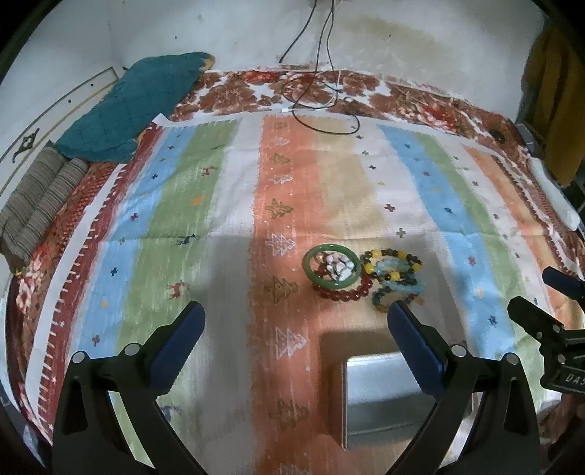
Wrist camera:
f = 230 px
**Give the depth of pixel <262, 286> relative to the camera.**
26.8 centimeters

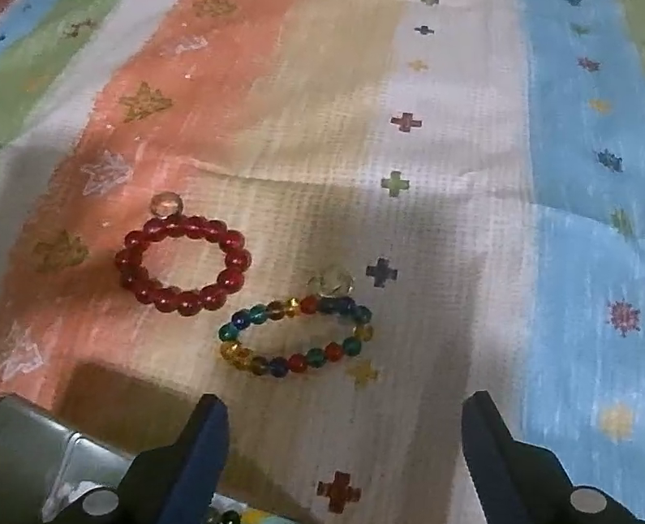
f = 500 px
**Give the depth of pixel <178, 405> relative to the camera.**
23.0 centimeters

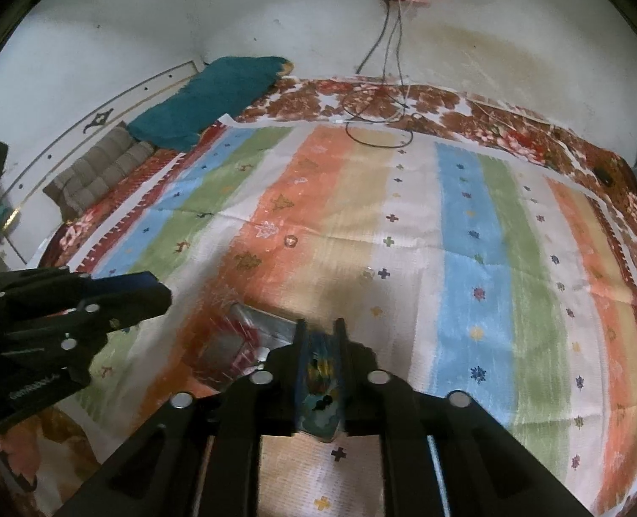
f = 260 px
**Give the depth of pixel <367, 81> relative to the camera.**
79.3 centimeters

